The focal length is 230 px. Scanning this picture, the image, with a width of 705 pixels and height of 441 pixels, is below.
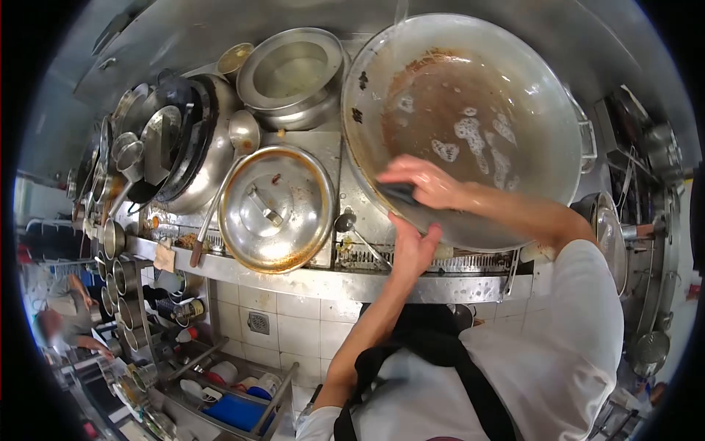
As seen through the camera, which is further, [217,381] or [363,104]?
[217,381]

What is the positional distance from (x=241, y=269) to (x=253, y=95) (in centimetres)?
51.4

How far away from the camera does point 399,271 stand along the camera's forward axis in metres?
0.357

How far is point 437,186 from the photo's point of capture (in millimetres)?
360

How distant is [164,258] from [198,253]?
0.200 m

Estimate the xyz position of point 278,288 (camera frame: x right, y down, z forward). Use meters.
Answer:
(-0.238, 0.199, 0.590)

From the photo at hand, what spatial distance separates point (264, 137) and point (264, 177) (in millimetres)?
159

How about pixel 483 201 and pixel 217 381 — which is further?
pixel 217 381

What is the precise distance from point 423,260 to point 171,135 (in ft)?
2.912

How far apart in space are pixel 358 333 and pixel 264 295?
4.097 ft

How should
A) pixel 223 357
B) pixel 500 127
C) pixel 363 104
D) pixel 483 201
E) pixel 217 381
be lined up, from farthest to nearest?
pixel 223 357, pixel 217 381, pixel 500 127, pixel 363 104, pixel 483 201

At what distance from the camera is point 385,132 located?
486 millimetres

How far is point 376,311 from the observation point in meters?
0.362

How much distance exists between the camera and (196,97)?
0.526 metres

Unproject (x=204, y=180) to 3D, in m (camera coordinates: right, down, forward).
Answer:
(-0.512, -0.120, 0.599)

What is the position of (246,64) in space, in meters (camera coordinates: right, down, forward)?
(-0.367, -0.484, 0.526)

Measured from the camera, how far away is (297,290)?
593 mm

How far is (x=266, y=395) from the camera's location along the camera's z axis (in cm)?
95.1

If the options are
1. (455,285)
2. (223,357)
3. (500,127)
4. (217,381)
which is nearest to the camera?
(500,127)

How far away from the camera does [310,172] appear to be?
60.1cm

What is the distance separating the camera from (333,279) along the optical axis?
59.6 cm

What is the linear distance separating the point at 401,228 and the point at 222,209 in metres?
0.540

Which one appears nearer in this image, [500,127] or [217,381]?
[500,127]
